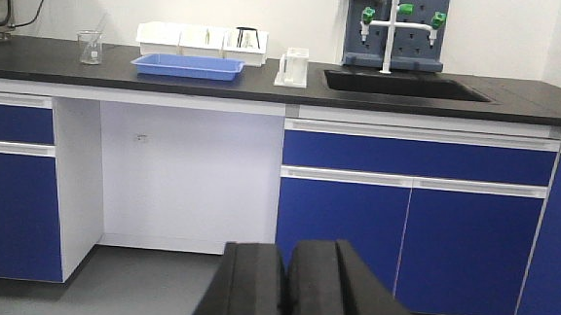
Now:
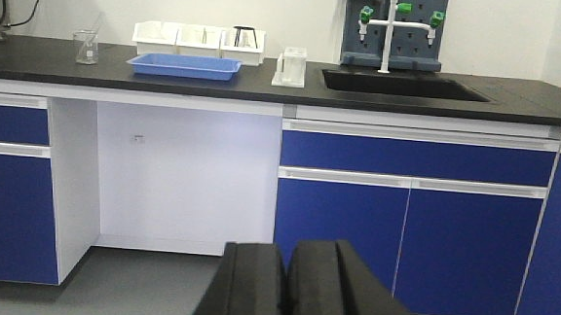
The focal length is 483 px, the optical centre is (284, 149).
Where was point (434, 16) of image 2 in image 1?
[436, 16]
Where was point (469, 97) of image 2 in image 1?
[470, 97]
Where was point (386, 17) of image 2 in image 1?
[387, 18]
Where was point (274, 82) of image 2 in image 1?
[276, 82]
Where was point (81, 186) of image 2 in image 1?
[85, 185]
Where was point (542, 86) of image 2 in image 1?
[543, 86]
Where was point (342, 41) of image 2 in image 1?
[344, 41]
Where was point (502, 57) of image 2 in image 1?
[503, 58]
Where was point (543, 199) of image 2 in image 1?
[544, 199]
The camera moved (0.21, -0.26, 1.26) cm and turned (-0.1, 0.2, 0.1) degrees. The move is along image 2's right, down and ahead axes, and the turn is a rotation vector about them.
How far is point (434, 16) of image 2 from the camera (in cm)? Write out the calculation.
In image 1: (436, 16)
Lens distortion: small
Without the rotation = (436, 16) rotated by (0.1, -0.2, -0.1) degrees = (434, 15)
Disparity in y = 15 − 16 = -1 px, too small to triangulate
Depth by eye ≈ 165.0 cm
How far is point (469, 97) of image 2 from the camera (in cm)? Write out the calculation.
In image 1: (470, 97)
Lens distortion: small
Without the rotation = (470, 97) rotated by (0.1, -0.2, -0.1) degrees = (468, 96)
Disparity in x = 468 − 469 = -1 px, too small to triangulate
Depth by eye ≈ 164.7 cm
